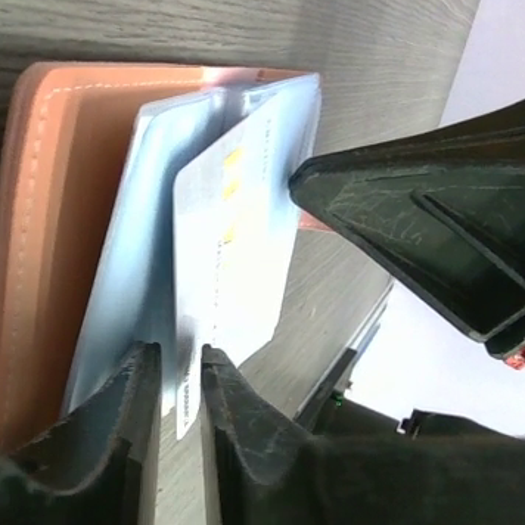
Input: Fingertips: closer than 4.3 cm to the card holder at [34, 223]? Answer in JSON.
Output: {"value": false}
